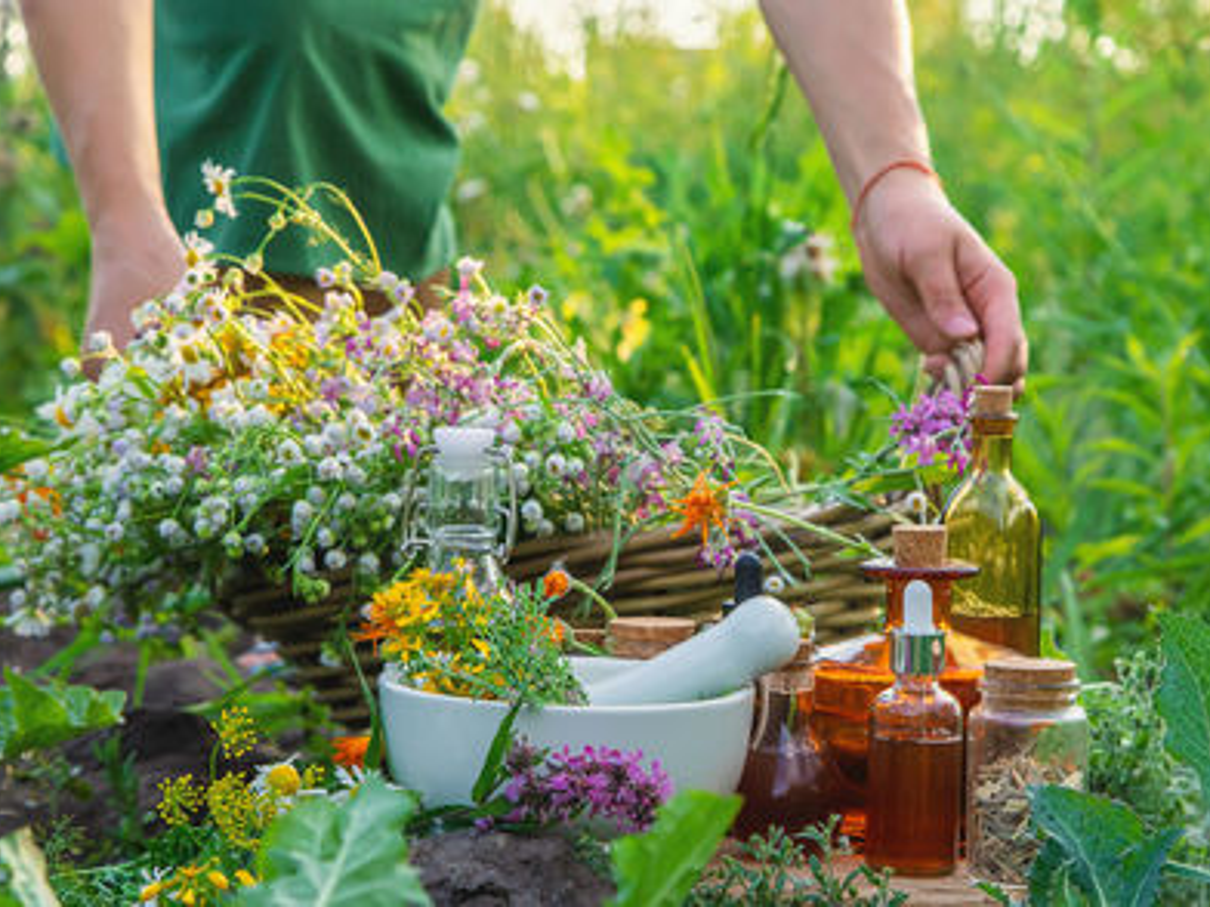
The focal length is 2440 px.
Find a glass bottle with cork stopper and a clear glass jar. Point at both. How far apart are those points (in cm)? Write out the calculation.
Glass bottle with cork stopper: at (875, 661), depth ≈ 97.1 cm
Clear glass jar: at (1020, 760), depth ≈ 92.3 cm
Difference in the image plane ≈ 6.0 cm
Depth difference = 97.1 - 92.3 = 4.8 cm
Distance = √(difference in the image plane² + depth difference²) = √(6.0² + 4.8²) = 7.7 cm
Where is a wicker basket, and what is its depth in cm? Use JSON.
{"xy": [584, 556], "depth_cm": 106.3}
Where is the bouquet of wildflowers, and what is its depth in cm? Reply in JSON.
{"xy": [331, 430], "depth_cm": 101.2}
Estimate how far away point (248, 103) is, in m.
1.372
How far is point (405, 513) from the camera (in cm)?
102.0
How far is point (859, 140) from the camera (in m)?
1.186
